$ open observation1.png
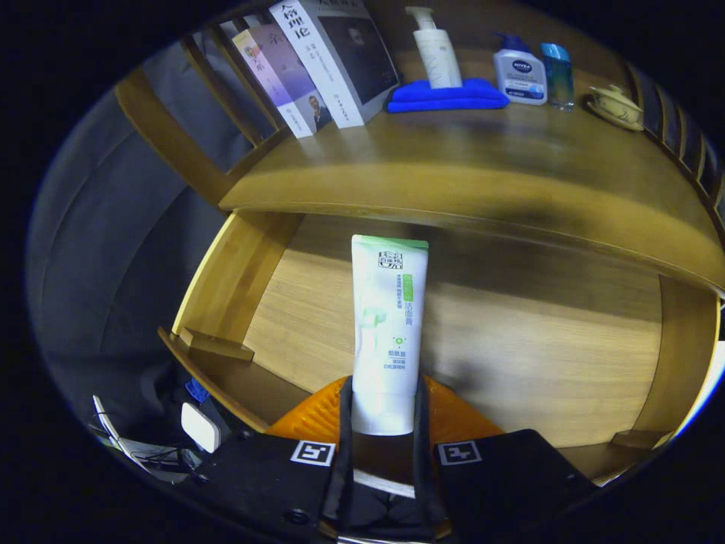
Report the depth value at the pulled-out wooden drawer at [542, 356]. Looks like 6.5 in.
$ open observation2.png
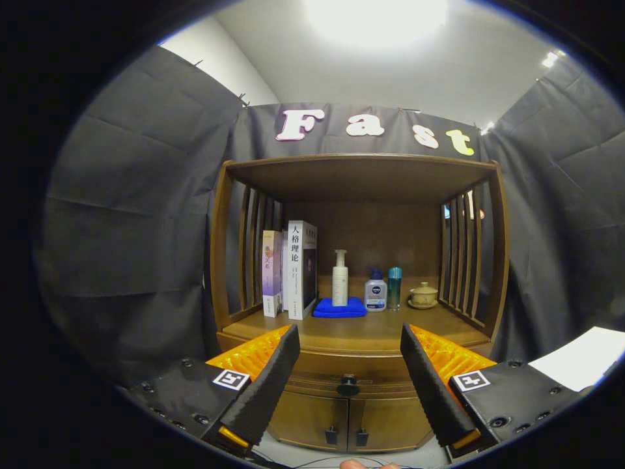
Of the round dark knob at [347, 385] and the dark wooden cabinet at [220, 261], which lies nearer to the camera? The round dark knob is the nearer one.
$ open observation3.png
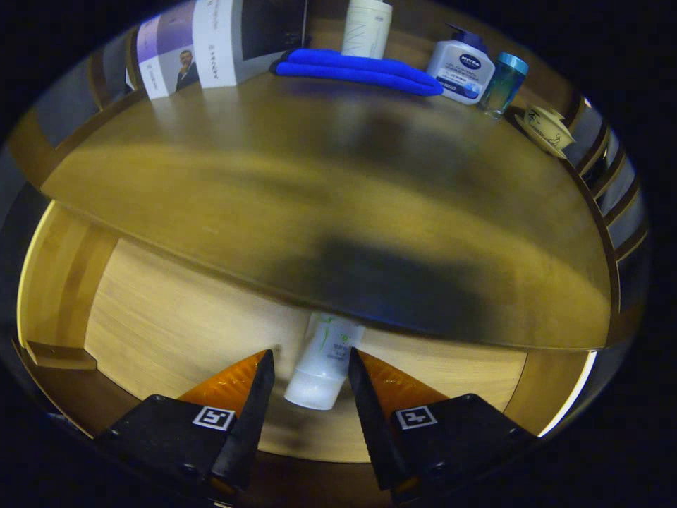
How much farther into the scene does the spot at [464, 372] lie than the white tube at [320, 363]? Around 1.2 in, I think.
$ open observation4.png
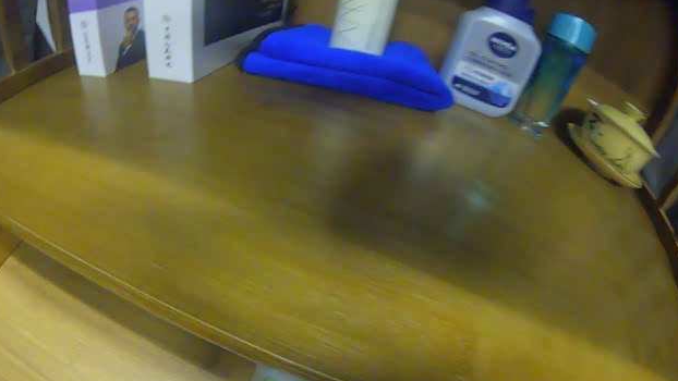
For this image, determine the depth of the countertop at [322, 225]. Somewhere near 5.0 in.
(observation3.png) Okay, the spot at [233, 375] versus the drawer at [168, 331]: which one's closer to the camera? The spot at [233, 375], it seems.
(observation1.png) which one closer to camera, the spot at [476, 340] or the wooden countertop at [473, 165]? The wooden countertop at [473, 165], I think.
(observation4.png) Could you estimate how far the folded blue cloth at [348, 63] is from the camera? Depth: 8.6 in.
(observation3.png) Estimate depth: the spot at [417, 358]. Approximately 6.7 in.
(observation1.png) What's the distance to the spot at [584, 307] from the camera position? The depth is 6.5 in.
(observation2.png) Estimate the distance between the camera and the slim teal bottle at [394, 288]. Roughly 23.4 in from the viewpoint.
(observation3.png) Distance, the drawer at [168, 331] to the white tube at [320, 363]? About 5.4 in apart.
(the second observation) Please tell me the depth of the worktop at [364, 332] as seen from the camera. It's about 16.6 in away.
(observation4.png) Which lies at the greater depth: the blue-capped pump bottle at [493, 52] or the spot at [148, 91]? The blue-capped pump bottle at [493, 52] is further.
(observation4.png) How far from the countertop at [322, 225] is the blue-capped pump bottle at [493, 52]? They're about 8.1 in apart.
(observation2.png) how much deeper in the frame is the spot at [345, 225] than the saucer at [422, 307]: Approximately 8.4 in.
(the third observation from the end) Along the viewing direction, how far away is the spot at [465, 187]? Roughly 17.0 in from the viewpoint.
